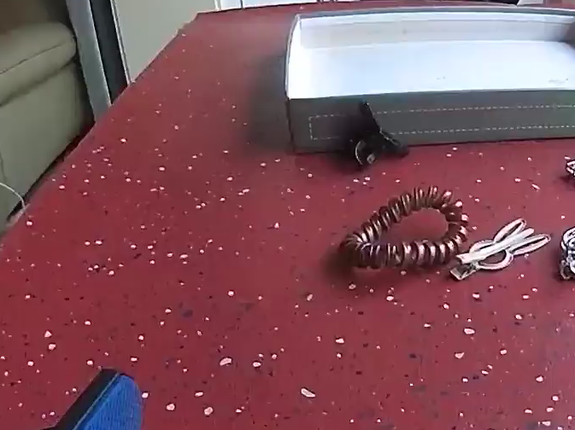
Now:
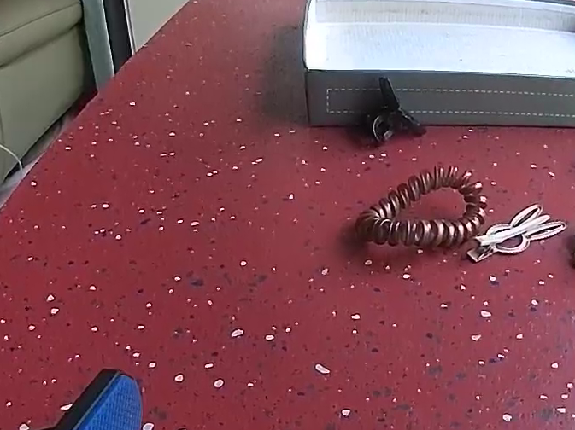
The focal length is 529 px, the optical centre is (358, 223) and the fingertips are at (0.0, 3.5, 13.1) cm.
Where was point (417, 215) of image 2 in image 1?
[399, 237]
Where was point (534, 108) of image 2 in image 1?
[517, 122]
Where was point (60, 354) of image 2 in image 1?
[57, 388]
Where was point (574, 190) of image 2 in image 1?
[559, 201]
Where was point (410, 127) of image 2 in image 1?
[393, 149]
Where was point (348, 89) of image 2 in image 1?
[330, 115]
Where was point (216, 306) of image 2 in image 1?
[205, 336]
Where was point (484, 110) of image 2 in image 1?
[467, 127]
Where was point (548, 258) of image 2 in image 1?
[533, 271]
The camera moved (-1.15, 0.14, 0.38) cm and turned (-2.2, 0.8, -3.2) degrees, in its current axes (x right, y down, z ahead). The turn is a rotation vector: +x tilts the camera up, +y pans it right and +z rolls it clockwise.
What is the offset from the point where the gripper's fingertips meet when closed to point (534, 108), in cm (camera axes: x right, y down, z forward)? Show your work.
In image 1: (517, 122)
Lens distortion: too large to triangulate
Depth: about 31.5 cm
Right of the camera: about 11.1 cm
Down from the camera: about -7.2 cm
From the fingertips = (right, down, depth) - fingertips = (11.1, -7.2, 31.5) - (0.0, 3.5, 13.1) = (11.1, -10.7, 18.4) cm
Is that point where the fingertips would close? no
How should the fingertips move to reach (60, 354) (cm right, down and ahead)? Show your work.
In image 1: (57, 388)
Lens distortion: too large to triangulate
Depth: about 18.4 cm
Right of the camera: about -12.0 cm
Down from the camera: about 5.3 cm
From the fingertips = (right, down, depth) - fingertips = (-12.0, 5.3, 18.4) - (0.0, 3.5, 13.1) = (-12.0, 1.8, 5.3) cm
Is that point where the fingertips would close? no
